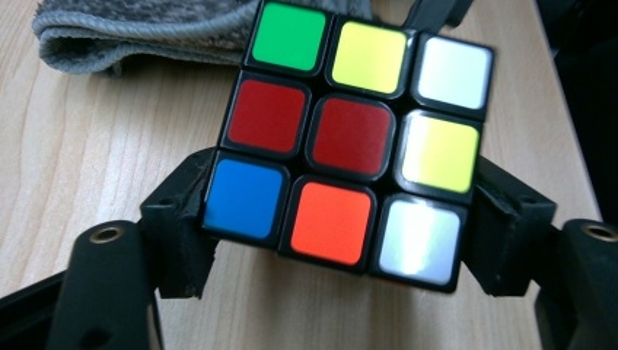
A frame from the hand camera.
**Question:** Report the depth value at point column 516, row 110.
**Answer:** 14.7 centimetres

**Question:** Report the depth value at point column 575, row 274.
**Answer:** 5.4 centimetres

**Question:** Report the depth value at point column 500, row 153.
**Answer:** 13.7 centimetres

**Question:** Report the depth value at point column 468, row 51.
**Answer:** 6.6 centimetres

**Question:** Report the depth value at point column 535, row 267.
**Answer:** 6.7 centimetres

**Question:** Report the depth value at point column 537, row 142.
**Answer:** 14.0 centimetres

